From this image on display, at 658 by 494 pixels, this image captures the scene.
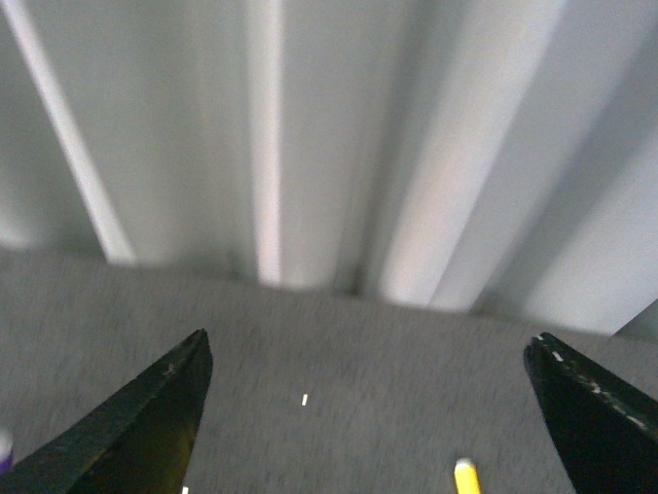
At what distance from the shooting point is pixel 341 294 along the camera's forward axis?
0.46 meters

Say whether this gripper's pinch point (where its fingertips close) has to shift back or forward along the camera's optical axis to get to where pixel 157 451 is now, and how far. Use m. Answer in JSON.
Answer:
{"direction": "back", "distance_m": 0.024}

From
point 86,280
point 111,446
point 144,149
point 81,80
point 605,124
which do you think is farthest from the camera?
point 86,280

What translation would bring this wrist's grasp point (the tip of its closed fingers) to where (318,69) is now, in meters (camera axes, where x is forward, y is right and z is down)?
(0.183, -0.016, -0.149)

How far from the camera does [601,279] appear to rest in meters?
0.37

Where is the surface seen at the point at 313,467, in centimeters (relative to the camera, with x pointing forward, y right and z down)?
(33.5, -1.3, 17.8)

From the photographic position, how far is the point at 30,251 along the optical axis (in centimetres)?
42.7

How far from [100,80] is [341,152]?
0.617ft

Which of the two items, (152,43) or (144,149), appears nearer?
(152,43)

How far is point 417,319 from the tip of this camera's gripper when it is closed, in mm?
383

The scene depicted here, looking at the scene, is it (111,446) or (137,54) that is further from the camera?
(137,54)

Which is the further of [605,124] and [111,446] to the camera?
[605,124]

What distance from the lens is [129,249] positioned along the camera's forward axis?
38.9 centimetres

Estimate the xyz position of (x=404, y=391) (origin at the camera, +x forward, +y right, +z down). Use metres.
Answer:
(0.397, 0.073, 0.135)

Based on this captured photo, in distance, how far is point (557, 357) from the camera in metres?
0.09

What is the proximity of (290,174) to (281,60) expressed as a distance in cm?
8.9

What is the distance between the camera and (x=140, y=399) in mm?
73

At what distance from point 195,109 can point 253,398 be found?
0.860 ft

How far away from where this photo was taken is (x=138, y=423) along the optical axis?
69 millimetres

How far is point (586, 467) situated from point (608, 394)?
17 mm

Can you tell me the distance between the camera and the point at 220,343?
0.42 meters

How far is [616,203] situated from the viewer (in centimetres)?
32.9

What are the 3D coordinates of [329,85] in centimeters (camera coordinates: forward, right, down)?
(29.7, 0.0, -12.1)

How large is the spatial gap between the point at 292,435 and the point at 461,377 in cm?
17.9

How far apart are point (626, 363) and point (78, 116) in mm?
570

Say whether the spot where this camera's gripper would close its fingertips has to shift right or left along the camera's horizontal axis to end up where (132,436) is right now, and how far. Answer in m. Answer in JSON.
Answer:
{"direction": "left", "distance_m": 0.041}

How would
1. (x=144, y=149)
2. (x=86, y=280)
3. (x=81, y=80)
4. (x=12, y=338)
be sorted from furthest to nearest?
1. (x=86, y=280)
2. (x=12, y=338)
3. (x=144, y=149)
4. (x=81, y=80)
